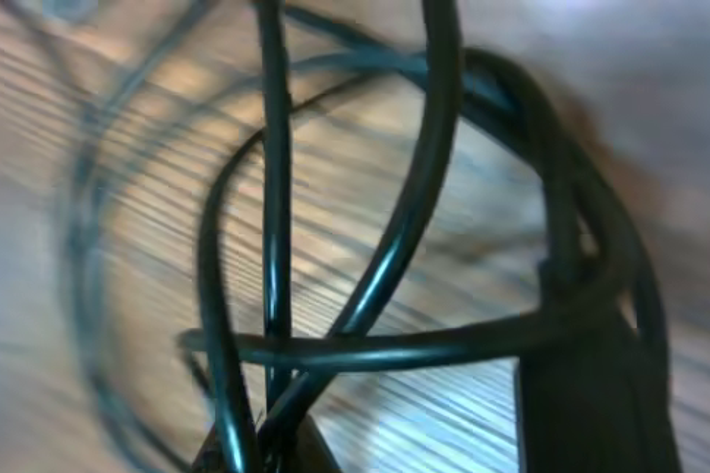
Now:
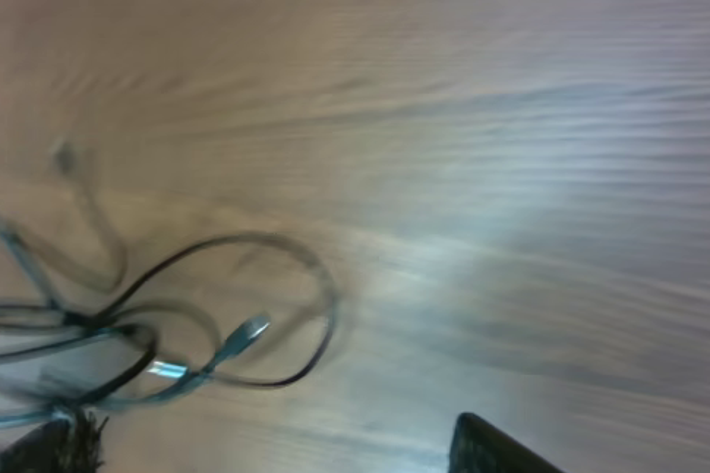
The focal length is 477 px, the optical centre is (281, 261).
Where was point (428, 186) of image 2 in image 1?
out of view
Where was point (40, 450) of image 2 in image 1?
on the gripper
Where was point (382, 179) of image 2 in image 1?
out of view
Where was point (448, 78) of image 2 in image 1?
out of view
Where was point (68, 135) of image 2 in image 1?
out of view
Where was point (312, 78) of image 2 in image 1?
out of view
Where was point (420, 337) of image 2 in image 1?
out of view
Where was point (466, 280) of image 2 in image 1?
out of view
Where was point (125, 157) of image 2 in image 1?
out of view
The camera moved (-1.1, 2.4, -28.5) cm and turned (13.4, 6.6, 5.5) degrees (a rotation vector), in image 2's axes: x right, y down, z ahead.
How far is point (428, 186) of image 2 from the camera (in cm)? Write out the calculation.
Same point in image 1: out of view, so can't triangulate
Estimated depth ~ 37.0 cm
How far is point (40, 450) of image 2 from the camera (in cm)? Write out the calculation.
Same point in image 1: it moves with the camera, so can't triangulate
Estimated depth ~ 7.5 cm
